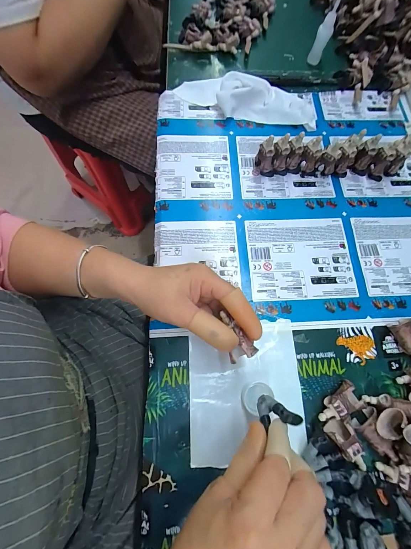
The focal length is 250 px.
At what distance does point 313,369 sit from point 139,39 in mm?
770

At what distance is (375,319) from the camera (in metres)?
0.31

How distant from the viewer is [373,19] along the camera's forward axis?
0.36 m

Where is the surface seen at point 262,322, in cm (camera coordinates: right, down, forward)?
(6.8, 5.5, 30.2)

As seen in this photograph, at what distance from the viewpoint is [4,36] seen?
34.7cm

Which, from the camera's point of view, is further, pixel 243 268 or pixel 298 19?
pixel 298 19

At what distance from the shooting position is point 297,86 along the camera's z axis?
390 mm

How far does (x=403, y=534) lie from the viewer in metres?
0.25

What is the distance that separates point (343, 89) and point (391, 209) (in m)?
0.22

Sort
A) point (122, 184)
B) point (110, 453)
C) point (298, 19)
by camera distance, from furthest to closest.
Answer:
1. point (122, 184)
2. point (298, 19)
3. point (110, 453)

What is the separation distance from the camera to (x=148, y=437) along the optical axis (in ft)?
0.87

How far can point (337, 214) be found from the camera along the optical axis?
34.0cm

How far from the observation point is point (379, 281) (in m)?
0.32

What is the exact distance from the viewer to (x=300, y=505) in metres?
0.18

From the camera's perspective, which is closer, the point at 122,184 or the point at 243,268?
the point at 243,268

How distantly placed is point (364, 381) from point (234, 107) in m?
0.40

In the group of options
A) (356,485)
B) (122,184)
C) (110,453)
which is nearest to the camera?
(356,485)

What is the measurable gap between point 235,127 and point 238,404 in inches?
14.77

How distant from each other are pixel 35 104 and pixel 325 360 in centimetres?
73.0

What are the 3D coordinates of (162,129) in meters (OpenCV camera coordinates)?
(-0.065, -0.220, 0.365)

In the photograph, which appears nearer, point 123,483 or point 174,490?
point 174,490

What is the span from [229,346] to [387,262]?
0.814 feet

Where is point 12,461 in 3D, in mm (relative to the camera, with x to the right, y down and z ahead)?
(-122, 117, 171)
